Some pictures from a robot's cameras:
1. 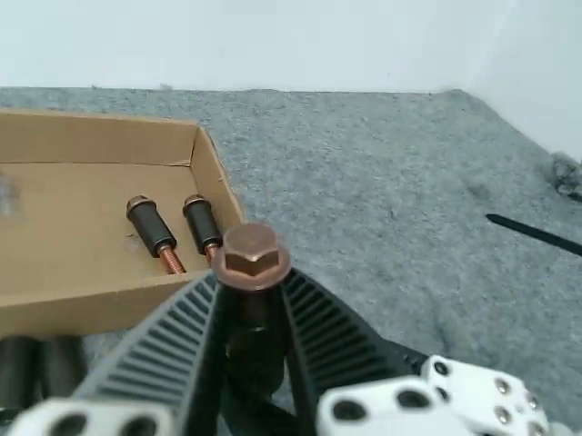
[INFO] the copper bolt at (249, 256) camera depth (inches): 4.2
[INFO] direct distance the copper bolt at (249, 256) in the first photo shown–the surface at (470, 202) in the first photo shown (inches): 15.9
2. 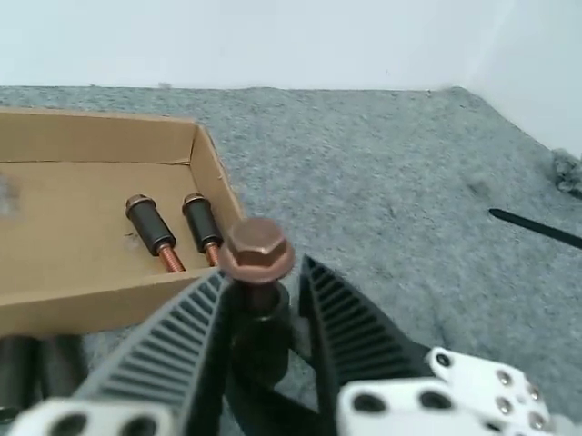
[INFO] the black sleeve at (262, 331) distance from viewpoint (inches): 4.7
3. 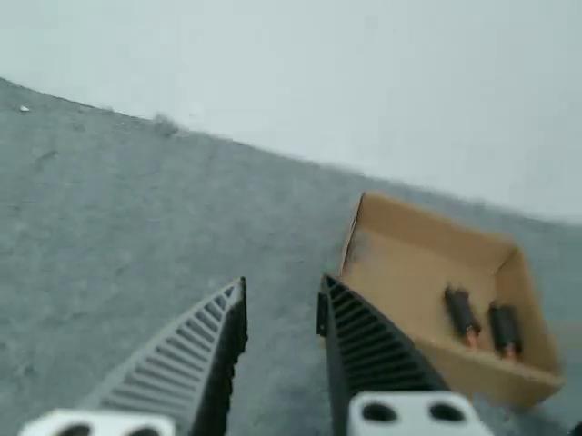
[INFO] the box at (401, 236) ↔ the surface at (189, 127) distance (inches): 10.3
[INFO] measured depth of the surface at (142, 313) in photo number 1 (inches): 9.4
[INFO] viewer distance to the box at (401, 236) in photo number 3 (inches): 15.9
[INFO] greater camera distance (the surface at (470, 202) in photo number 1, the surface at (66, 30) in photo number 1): surface at (470, 202) in photo number 1
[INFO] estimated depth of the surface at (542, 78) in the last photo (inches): 15.9
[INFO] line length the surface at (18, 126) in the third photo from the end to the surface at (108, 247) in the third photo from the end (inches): 4.2
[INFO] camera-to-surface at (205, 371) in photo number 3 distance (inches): 3.2
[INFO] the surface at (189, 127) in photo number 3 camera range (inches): 18.4
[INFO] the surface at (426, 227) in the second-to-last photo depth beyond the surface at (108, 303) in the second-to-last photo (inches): 7.0
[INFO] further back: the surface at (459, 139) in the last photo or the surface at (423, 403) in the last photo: surface at (459, 139) in the last photo
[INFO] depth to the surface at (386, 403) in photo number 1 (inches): 2.8
